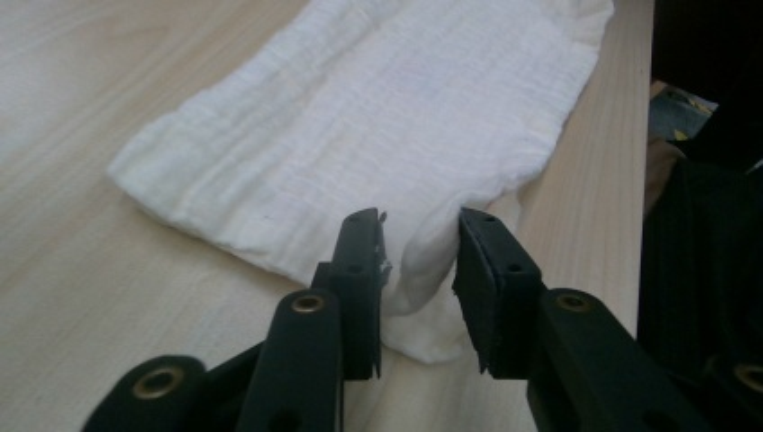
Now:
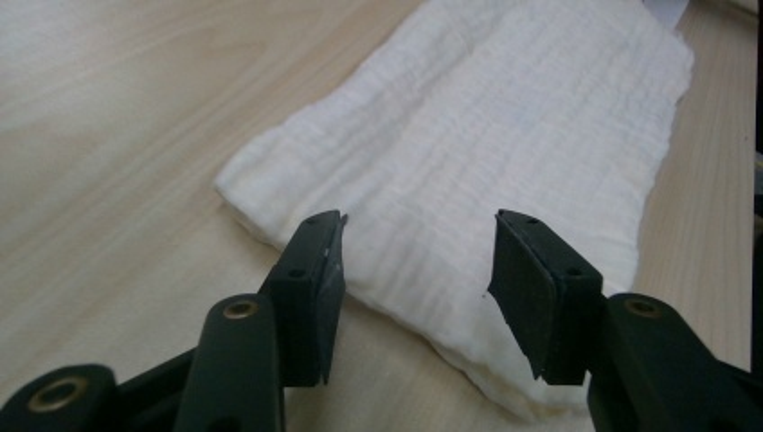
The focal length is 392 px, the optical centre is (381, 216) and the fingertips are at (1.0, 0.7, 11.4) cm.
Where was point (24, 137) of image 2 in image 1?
out of view
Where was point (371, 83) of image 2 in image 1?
[266, 64]
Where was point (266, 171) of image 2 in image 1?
[157, 156]
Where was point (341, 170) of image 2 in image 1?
[235, 149]
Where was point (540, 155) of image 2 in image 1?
[443, 118]
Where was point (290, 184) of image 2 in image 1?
[182, 166]
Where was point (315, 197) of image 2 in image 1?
[209, 176]
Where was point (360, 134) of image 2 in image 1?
[255, 113]
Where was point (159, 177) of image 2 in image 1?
[57, 168]
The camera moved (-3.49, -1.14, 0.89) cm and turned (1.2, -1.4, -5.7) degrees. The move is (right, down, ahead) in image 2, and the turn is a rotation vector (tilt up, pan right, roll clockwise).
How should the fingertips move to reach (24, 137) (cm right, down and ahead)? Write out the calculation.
Same point in image 1: out of view, so can't triangulate
Depth by eye ≈ 13.0 cm
Right of the camera ≈ -12.0 cm
Down from the camera ≈ -2.6 cm
From the fingertips = (right, down, depth) - fingertips = (-12.0, -2.6, 13.0) - (1.0, 0.7, 11.4) = (-13.0, -3.3, 1.6) cm
Between the fingers? no
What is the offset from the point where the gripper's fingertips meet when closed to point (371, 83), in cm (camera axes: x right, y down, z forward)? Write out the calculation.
Same point in image 1: (266, 64)
Lens distortion: small
With the camera's turn undone = (266, 64) rotated by (-1.2, 1.4, 5.7) degrees = (292, 64)
Parallax in x = 292 - 371 = -79 px
Pixels from centre = 292 - 381 = -89 px
Depth = (focal length × move right - pixels from centre × move ahead) / parallax = (392 × (-3.49) - (-89) × 0.89) / (-79) = (-1368.08 - (-79.21)) / (-79) = -1288.87 / (-79) = 16.3 cm
Right of the camera = (x - centre x) × depth / focal length = (371 - 381) × 16.3 / 392 = -0.4 cm
Down from the camera = (y - centre y) × depth / focal length = (83 - 216) × 16.3 / 392 = -5.5 cm
From the fingertips = (right, down, depth) - fingertips = (-0.4, -5.5, 16.3) - (1.0, 0.7, 11.4) = (-1.4, -6.2, 4.9) cm
Between the fingers? no
